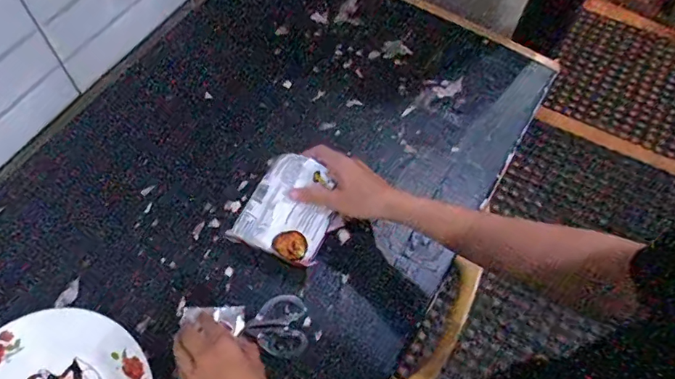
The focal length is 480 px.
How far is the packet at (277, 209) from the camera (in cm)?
55.3
